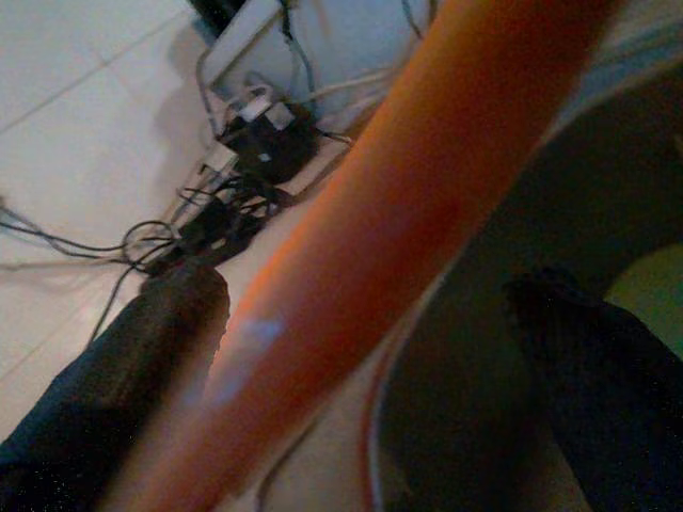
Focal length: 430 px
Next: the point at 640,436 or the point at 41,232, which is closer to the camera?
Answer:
the point at 640,436
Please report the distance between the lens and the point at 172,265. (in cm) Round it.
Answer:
65 cm
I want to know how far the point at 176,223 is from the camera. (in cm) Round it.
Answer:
78 cm
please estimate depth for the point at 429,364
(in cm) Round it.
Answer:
26 cm
